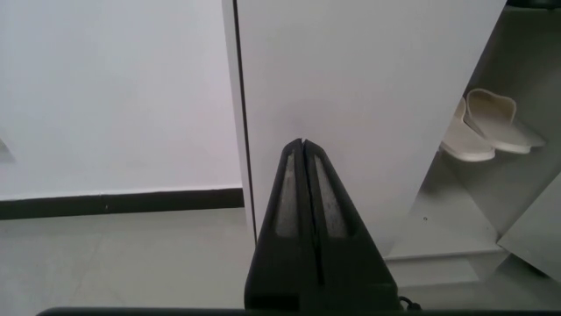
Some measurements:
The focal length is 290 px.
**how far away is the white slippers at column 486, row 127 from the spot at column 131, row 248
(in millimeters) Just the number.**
745

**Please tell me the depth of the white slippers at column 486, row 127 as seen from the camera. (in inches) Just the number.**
17.1

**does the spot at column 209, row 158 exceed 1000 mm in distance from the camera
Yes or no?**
No

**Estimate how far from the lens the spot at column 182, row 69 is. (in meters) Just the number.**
0.517

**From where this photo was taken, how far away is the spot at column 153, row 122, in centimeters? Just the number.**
58.3

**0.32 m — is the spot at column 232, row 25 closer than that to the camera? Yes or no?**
Yes

